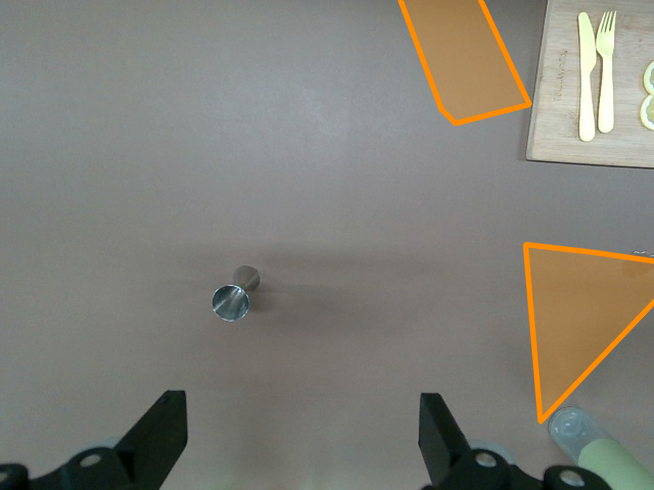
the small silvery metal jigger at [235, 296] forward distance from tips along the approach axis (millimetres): 341
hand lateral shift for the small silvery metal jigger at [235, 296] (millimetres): left by 112
